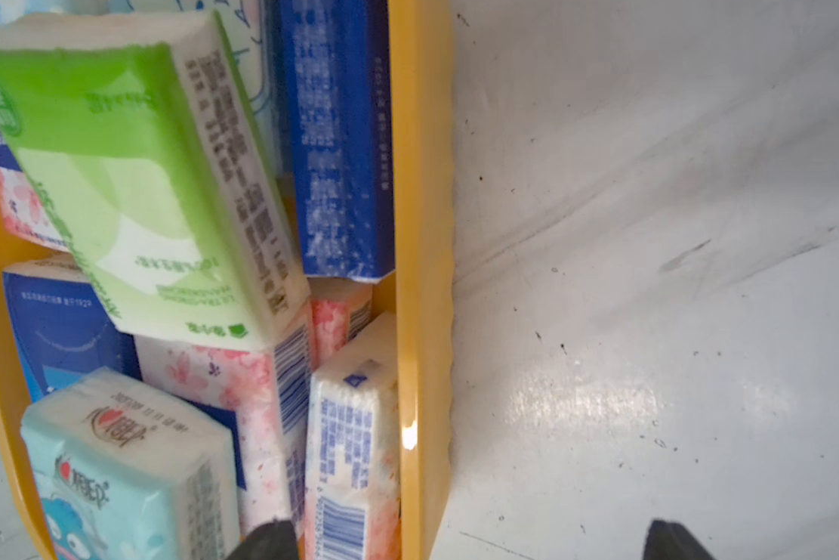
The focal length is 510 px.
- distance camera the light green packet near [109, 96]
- 0.098 meters.
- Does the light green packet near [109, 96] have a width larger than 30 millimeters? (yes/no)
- Yes.
